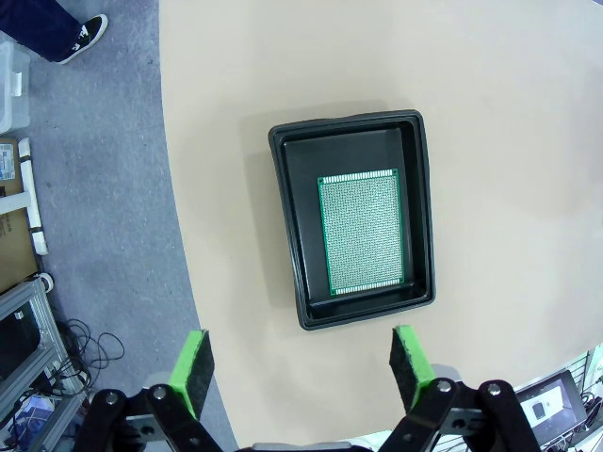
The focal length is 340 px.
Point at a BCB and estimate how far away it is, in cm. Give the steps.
Position in the image: (361, 234)
Opposite edges: (357, 173), (370, 288)
Size in pixels = sqrt((370 - 357)^2 + (288 - 173)^2) = 116 px
Actual size: about 11.7 cm
Depth = focal length * actual size / size in pixels = 340 * 11.7 / 116 = 34.3 cm
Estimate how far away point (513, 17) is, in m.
0.289
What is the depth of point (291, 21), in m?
0.276
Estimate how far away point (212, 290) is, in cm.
32.8
